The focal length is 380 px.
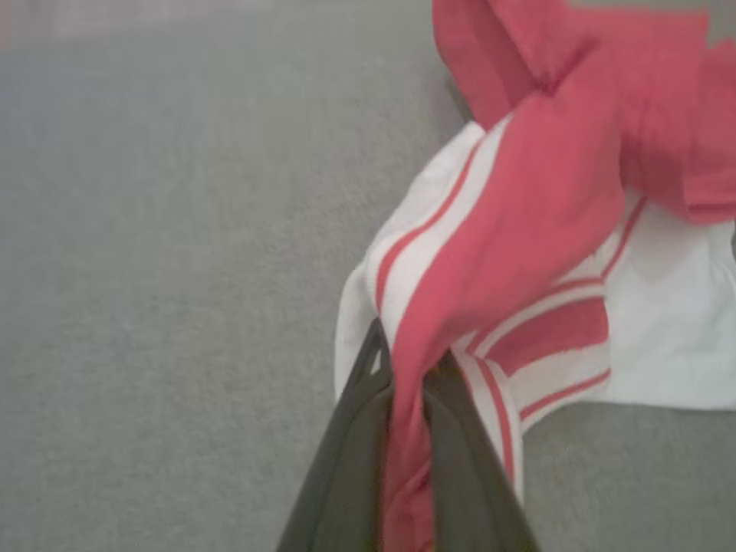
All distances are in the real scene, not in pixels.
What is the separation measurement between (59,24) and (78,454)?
27.0cm

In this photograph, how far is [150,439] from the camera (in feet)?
0.536

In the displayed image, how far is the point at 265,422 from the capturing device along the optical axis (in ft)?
0.537

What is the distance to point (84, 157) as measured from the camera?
21.3 cm

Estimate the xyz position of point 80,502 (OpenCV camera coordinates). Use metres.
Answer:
(-0.120, 0.095, 0.157)

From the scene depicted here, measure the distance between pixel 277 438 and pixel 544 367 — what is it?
0.375 ft

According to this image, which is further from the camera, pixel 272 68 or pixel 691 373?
pixel 272 68

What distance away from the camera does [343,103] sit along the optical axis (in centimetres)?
22.2

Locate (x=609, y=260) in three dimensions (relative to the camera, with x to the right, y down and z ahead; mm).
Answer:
(119, -8, 173)

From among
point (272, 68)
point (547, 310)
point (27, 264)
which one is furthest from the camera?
point (272, 68)

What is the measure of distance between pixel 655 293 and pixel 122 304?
260mm

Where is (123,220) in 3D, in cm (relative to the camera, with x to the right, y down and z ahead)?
(-12.2, -2.8, 19.8)

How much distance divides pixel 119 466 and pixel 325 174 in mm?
163

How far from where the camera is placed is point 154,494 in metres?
0.157

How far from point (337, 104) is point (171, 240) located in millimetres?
117

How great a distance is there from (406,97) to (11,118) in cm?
22.8

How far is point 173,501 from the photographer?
6.15 inches

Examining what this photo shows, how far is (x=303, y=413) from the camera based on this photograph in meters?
0.164

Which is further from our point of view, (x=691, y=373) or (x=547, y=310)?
(x=691, y=373)

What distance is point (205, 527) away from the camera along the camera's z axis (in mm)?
153

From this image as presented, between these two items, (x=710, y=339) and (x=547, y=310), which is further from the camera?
(x=710, y=339)

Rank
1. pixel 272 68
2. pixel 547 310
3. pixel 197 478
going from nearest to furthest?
1. pixel 547 310
2. pixel 197 478
3. pixel 272 68

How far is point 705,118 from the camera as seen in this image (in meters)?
0.177
